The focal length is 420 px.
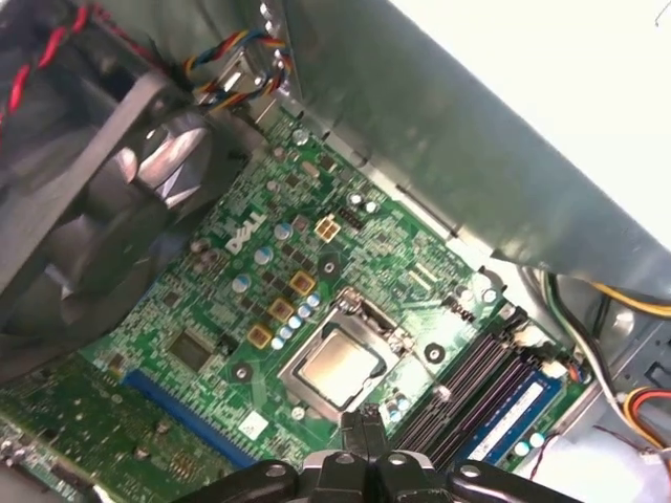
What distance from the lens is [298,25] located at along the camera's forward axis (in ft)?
0.40

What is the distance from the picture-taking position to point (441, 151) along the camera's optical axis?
0.425ft

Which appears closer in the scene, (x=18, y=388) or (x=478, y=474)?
(x=478, y=474)

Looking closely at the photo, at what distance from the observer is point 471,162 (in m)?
0.12

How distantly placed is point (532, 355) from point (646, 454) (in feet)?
0.36

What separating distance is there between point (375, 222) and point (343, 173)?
0.102 feet

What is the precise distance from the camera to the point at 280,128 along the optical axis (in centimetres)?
21.6

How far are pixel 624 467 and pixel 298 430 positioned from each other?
0.648 feet

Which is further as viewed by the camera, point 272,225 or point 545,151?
point 272,225

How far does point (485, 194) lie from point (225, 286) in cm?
14.3

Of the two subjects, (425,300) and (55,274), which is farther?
(425,300)

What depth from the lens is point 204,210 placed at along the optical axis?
6.59 inches

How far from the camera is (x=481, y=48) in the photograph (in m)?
0.08

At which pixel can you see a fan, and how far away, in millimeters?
(126,199), 111 millimeters

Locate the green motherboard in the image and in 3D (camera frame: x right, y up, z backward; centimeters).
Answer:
[215,304], at (-6.5, -2.6, -22.3)

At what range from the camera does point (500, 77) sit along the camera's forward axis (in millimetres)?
79

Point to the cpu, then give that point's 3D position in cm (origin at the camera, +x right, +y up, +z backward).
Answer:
[338,365], at (0.1, -5.8, -22.0)

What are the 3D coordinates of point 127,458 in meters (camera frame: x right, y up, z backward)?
(-0.087, -0.085, -0.172)

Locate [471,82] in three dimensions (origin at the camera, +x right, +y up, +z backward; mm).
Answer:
(27, 35, -82)

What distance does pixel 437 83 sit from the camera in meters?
0.09
